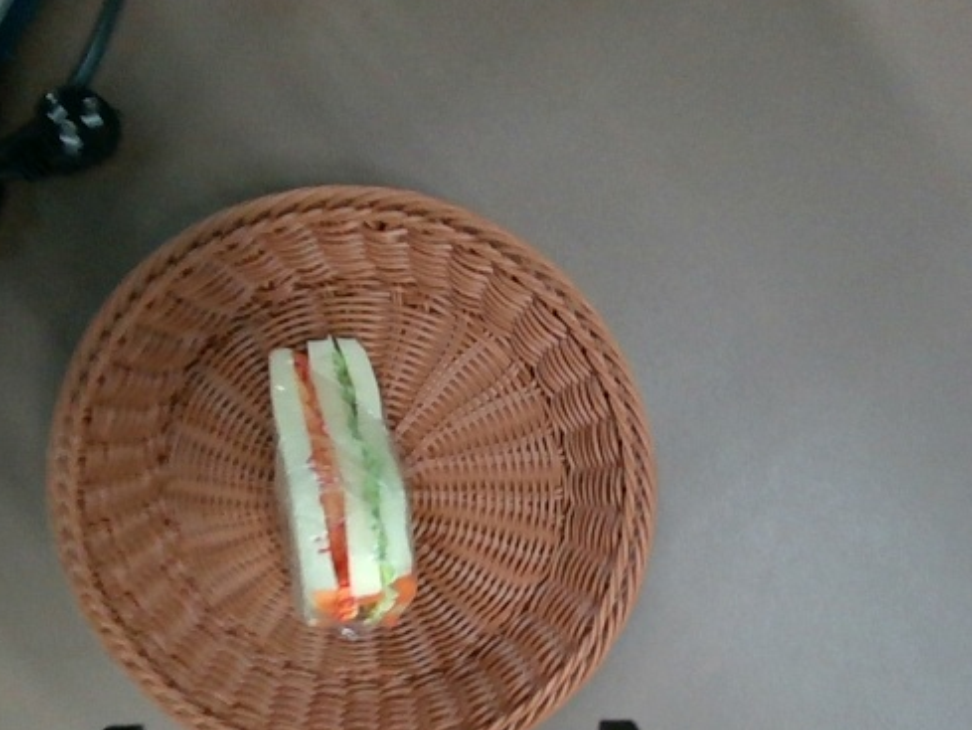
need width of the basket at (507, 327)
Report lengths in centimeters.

29 cm

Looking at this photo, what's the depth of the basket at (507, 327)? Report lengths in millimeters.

389 mm

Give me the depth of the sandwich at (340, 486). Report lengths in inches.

13 in

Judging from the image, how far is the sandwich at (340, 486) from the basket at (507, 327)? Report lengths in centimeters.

12 cm

